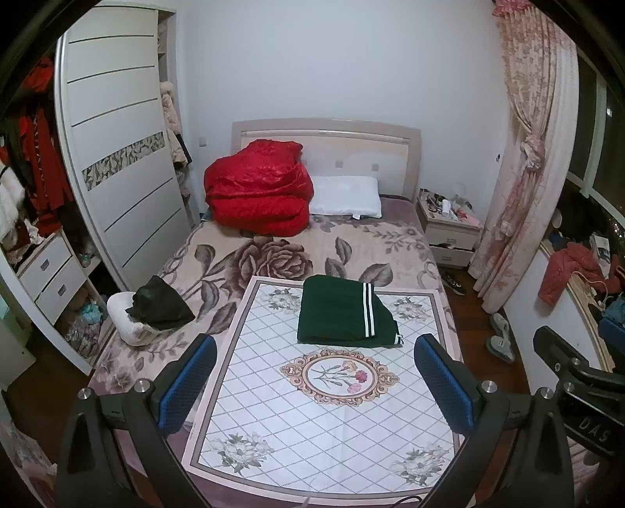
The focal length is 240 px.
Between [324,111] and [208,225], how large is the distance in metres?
1.087

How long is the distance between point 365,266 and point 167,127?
1728 millimetres

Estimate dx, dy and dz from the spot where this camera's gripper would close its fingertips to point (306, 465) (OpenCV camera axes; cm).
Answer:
(-1.9, 50.6, 34.6)

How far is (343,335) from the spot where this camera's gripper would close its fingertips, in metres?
0.716

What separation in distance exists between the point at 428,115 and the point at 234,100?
1.387 metres

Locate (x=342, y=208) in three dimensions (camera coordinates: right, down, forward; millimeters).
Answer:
(178, -346, 1436)

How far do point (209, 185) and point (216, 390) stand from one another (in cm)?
106.9

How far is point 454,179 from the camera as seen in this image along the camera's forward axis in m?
1.562

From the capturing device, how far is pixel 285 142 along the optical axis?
1421mm

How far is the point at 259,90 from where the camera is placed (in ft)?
4.304

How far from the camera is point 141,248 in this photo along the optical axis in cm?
136.2

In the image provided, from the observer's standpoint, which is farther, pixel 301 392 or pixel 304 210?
pixel 304 210

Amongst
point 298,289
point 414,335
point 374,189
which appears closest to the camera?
point 414,335

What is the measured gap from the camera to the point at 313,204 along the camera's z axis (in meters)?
1.463

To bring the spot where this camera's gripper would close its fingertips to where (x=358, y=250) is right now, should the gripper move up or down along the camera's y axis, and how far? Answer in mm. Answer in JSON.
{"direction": "up", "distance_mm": 108}

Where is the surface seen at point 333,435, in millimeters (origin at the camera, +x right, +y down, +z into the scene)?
(54, 480, 547)

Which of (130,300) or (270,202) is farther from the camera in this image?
(270,202)

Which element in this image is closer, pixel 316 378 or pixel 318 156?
pixel 316 378

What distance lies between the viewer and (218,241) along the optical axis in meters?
1.244

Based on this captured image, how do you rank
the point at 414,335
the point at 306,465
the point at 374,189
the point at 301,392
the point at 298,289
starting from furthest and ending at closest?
the point at 374,189, the point at 298,289, the point at 414,335, the point at 301,392, the point at 306,465

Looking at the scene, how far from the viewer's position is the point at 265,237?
4.161 feet

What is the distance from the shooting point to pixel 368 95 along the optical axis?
4.229 ft

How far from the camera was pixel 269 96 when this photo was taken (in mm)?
1341

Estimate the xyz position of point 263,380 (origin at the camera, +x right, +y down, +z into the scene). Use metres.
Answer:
(-0.159, 0.366, 0.682)

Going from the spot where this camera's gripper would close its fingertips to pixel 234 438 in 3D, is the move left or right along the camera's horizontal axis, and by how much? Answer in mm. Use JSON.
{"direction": "left", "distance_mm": 227}

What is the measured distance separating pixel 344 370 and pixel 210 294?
63.2 centimetres

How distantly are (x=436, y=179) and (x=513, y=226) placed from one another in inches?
28.24
